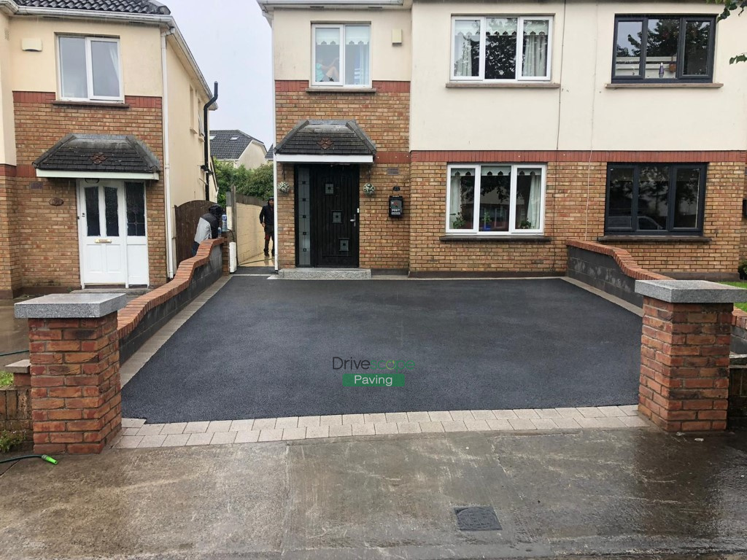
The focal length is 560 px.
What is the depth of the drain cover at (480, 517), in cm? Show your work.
Opposite edges: (456, 520), (498, 519)
True span ≈ 24.4 cm
Span in the image = sqrt((498 - 456)^2 + (520 - 519)^2) = 42 px
Depth = focal length * true span / span in the image = 560 * 24.4 / 42 = 325.3 cm
